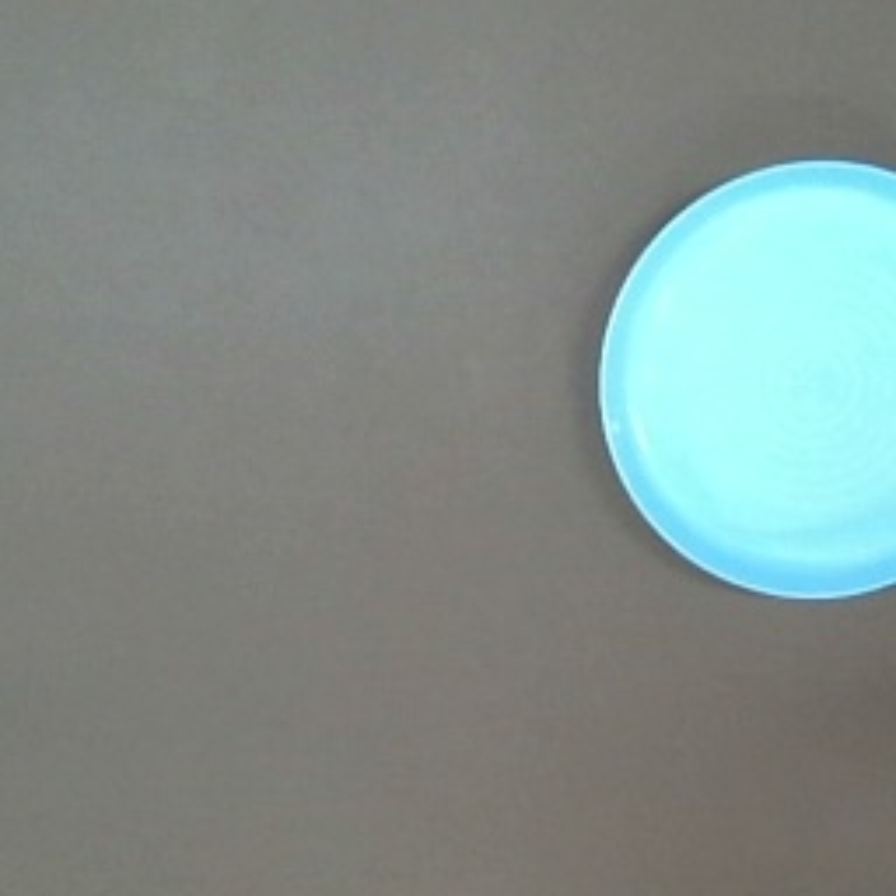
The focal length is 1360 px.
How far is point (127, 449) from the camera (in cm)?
62.6
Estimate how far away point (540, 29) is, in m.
0.576
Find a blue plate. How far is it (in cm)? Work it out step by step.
Position in the image: (820, 341)
Endpoints: (817, 162), (817, 596)
Span in the image = 596 - 162 = 434 px
Physical span: about 18.5 cm
Distance = focal length * physical span / span in the image = 1360 * 18.5 / 434 = 58.0 cm
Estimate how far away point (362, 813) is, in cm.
65.4
